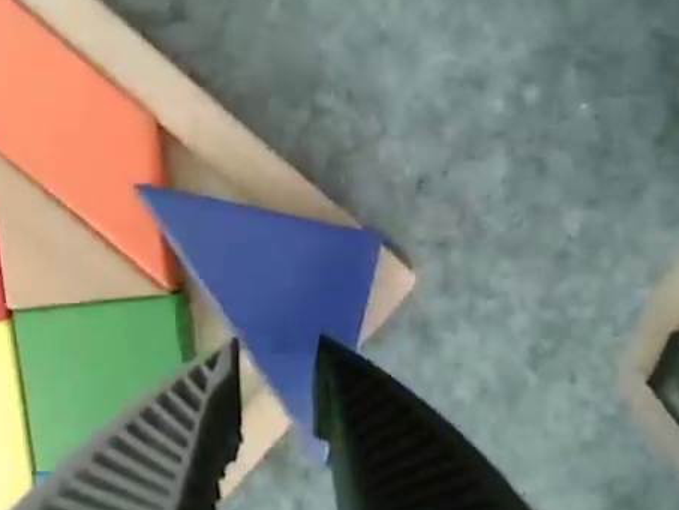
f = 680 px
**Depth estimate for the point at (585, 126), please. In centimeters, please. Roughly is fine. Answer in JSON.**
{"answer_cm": 13}

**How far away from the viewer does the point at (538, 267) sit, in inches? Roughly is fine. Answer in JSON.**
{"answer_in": 5}

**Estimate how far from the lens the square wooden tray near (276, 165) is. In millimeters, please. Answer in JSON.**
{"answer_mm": 124}

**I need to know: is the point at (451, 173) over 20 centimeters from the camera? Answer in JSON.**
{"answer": false}

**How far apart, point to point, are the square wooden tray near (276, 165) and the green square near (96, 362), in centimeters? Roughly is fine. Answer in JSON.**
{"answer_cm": 5}

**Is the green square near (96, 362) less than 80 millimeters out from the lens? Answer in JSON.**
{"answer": false}

